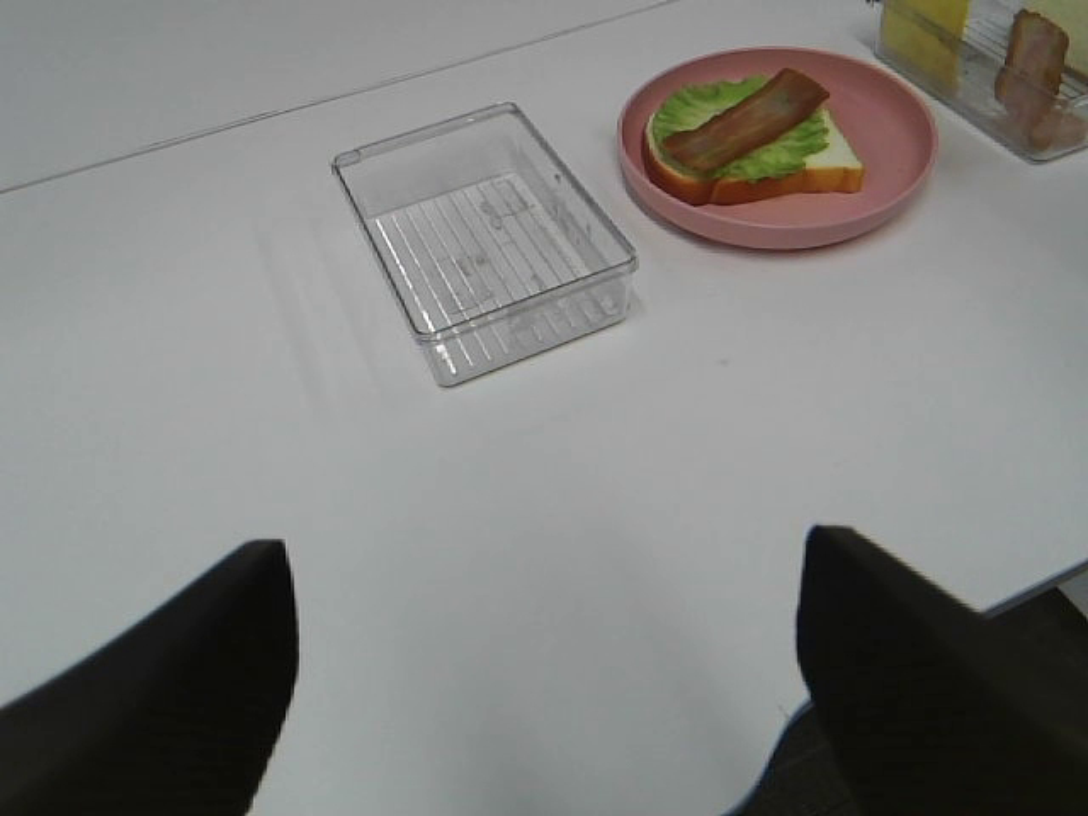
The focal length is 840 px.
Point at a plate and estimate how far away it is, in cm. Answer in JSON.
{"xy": [878, 111], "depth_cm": 59.6}
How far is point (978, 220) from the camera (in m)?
0.539
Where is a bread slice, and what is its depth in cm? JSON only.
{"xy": [833, 170], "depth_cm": 54.7}
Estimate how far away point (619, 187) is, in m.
0.589
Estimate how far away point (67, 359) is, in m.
0.515
